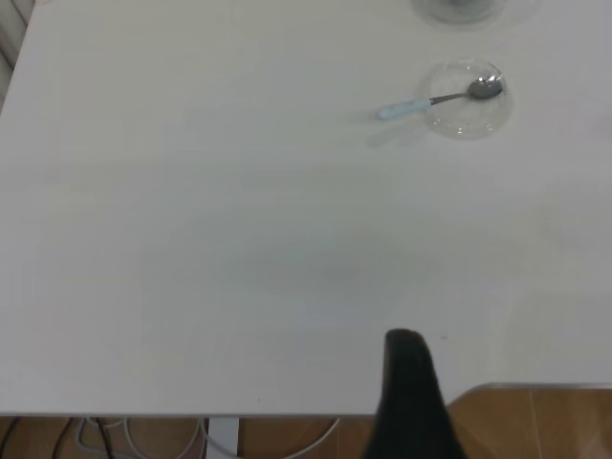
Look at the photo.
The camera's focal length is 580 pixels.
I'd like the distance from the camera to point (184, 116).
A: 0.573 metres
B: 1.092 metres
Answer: A
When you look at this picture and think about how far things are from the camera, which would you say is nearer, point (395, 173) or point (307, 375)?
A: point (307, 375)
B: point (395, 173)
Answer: A
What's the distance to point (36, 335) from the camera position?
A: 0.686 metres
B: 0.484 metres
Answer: B
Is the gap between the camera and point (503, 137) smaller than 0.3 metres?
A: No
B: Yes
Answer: A
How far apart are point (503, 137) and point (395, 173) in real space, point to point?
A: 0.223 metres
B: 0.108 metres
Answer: B
